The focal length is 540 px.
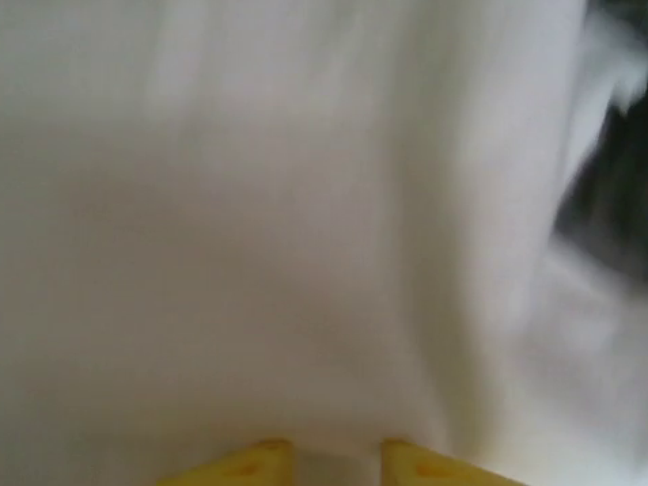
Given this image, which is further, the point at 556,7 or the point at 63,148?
the point at 556,7

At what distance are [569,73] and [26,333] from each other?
0.411 ft

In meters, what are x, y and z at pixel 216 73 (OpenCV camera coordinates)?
(-0.021, -0.033, 0.108)

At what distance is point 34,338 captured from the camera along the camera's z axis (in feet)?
0.316

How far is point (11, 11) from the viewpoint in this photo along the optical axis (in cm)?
10.3

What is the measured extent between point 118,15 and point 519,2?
0.282 feet

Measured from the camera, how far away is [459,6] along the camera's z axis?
120mm

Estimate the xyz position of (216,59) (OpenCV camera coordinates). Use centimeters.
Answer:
(-2.1, -3.6, 10.9)

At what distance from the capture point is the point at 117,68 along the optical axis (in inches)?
4.13

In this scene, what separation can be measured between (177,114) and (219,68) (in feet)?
0.042

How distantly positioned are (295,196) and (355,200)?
0.040 ft

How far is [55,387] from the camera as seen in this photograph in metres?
0.096

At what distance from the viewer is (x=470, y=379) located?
0.359 feet

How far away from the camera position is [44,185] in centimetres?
10.0

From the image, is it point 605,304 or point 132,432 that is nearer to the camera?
point 132,432

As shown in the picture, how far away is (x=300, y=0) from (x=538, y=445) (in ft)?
0.345

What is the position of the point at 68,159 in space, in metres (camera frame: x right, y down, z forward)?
(-0.048, -0.016, 0.101)

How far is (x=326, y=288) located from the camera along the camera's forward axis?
106 millimetres

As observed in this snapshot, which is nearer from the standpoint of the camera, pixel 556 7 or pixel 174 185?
pixel 174 185

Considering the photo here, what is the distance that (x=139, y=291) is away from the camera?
0.100 meters

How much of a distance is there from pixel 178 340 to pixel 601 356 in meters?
0.090
